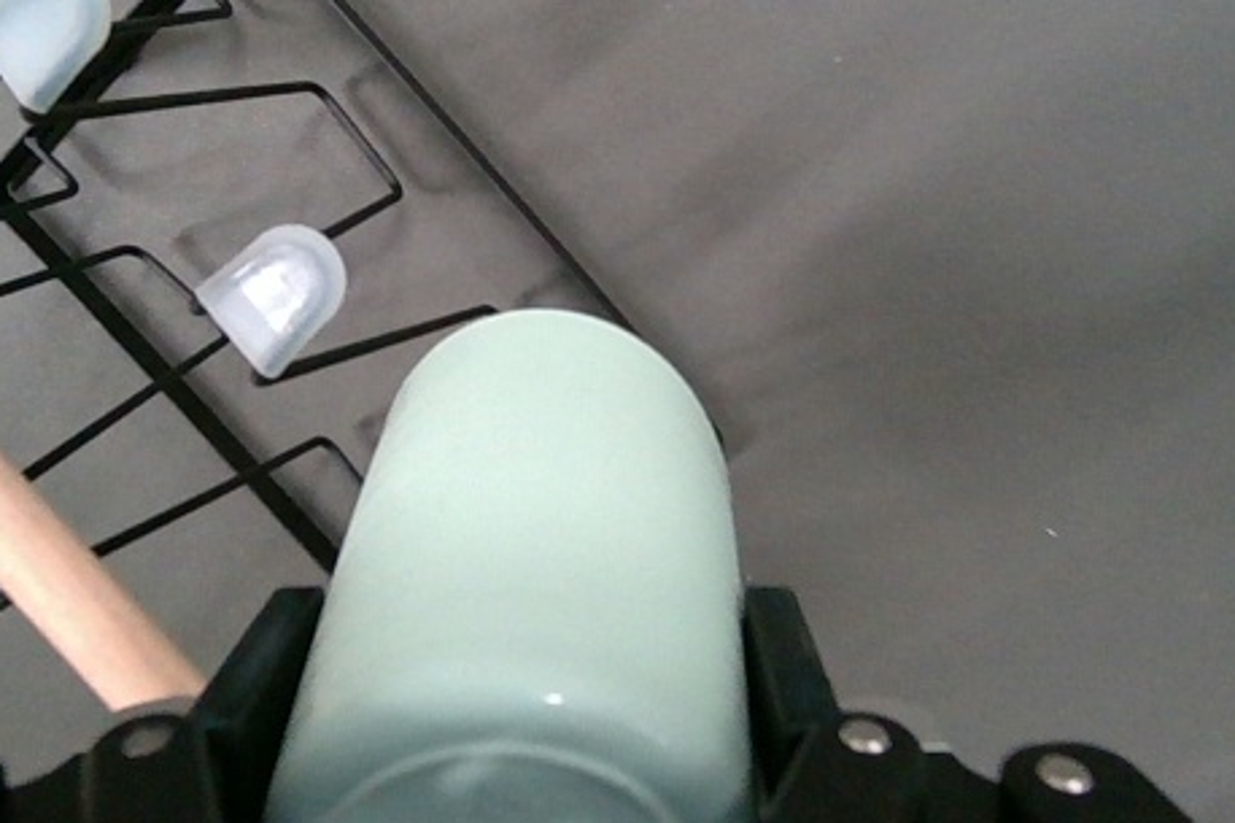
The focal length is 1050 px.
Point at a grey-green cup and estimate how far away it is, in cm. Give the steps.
Position in the image: (524, 578)
Opposite edges: (319, 617), (740, 617)
Span in the image = 740 - 319 = 421 px
Actual span ≈ 5.5 cm
Depth = focal length · actual span / span in the image = 1050 · 5.5 / 421 = 13.7 cm
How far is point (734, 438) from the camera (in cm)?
33.6
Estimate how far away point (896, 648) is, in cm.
34.3
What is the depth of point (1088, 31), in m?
0.304
